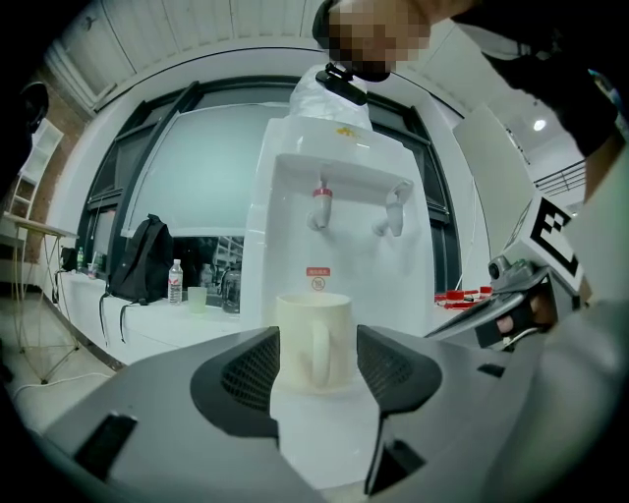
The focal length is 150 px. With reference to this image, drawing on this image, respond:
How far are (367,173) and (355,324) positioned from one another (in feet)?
0.781

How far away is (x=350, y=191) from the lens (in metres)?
0.235

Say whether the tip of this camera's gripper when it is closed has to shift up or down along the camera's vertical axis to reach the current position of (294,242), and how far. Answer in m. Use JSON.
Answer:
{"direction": "up", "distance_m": 0.066}

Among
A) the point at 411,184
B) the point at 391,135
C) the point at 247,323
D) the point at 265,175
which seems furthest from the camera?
the point at 391,135

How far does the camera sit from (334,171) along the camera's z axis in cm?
21.5

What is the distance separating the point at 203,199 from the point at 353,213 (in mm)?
986

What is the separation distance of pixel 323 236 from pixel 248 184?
857 mm

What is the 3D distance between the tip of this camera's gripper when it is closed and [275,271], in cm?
10.2

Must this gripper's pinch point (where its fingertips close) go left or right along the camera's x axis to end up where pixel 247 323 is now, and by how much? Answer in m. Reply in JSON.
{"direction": "left", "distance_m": 0.088}

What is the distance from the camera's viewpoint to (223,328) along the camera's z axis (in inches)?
15.50

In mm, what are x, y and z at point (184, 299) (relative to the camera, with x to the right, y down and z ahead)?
(-718, 262, 633)

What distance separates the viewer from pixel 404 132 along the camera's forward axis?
103.6 cm

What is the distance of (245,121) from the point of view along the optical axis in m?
0.903

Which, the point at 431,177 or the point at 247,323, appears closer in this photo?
the point at 247,323

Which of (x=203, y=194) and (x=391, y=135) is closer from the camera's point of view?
(x=203, y=194)

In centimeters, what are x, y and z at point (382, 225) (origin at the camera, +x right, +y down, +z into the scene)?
(11.1, -4.3, 23.2)

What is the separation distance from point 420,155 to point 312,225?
1734 millimetres

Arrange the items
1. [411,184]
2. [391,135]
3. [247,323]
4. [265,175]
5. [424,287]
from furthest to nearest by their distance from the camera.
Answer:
[391,135] > [411,184] > [424,287] > [265,175] > [247,323]

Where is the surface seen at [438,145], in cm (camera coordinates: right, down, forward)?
(123.2, -106.0, 103.9)

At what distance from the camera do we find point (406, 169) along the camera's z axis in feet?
0.752

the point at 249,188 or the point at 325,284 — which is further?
the point at 249,188

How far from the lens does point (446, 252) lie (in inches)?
40.89

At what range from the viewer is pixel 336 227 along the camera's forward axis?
0.224 metres

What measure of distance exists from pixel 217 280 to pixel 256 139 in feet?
3.354

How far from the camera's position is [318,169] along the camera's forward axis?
0.212 meters

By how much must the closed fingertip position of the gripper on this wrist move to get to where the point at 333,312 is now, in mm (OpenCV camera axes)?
(7, -2, 8)

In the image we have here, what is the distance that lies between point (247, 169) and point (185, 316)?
89.4 cm
